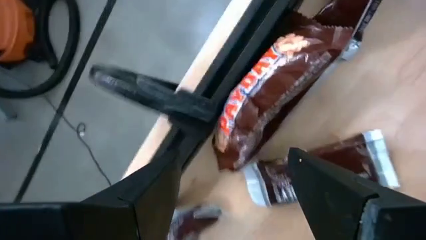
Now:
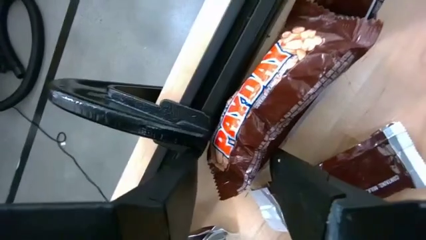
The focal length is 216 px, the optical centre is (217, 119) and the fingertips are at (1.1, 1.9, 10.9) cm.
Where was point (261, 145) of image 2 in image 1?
[255, 127]
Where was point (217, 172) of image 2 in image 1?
[219, 153]
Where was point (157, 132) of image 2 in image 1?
[174, 111]
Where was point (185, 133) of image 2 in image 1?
[195, 117]
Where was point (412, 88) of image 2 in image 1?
[388, 97]
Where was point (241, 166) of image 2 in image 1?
[238, 145]
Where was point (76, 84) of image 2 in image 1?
[111, 70]
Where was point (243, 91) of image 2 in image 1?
[243, 83]
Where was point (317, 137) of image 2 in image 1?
[308, 131]
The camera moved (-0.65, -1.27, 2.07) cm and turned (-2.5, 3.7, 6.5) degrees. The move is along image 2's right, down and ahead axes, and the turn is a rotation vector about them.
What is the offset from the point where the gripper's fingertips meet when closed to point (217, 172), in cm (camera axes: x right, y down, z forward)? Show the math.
Match in image 1: (219, 153)
Lens distortion: small
Without the rotation = (219, 153) rotated by (2.5, -3.7, -6.5) degrees = (208, 144)
Shift in y = 144 - 172 = -28 px
Pixels from centre = 144 - 119 = 25 px
Depth = (focal length * move down - pixels from centre * move ahead) / shift = (216 * (-1.27) - 25 * 2.07) / (-28) = (-274.32 - 51.75) / (-28) = -326.07 / (-28) = 11.6 cm
Right of the camera = (x - centre x) * depth / focal length = (217 - 217) * 11.6 / 216 = 0.0 cm
Down from the camera = (y - centre y) * depth / focal length = (172 - 119) * 11.6 / 216 = 2.8 cm
Offset = (right, down, depth) - fingertips = (0.0, 2.8, 11.6) - (1.1, 1.9, 10.9) = (-1.1, 0.9, 0.7) cm
Between the fingers? maybe
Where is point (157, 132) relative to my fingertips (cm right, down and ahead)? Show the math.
Match in image 1: (174, 111)
Lens distortion: small
Without the rotation = (174, 111) rotated by (2.5, -3.7, -6.5) degrees = (158, 107)
Shift in y = 107 - 132 = -25 px
Pixels from centre = 107 - 119 = -12 px
Depth = (focal length * move down - pixels from centre * move ahead) / shift = (216 * (-1.27) - (-12) * 2.07) / (-25) = (-274.32 - (-24.84)) / (-25) = -249.48 / (-25) = 10.0 cm
Right of the camera = (x - centre x) * depth / focal length = (157 - 217) * 10.0 / 216 = -2.8 cm
Down from the camera = (y - centre y) * depth / focal length = (132 - 119) * 10.0 / 216 = 0.6 cm
Offset = (right, down, depth) - fingertips = (-2.8, 0.6, 10.0) - (1.1, 1.9, 10.9) = (-3.9, -1.3, -0.9) cm
Between the fingers? maybe
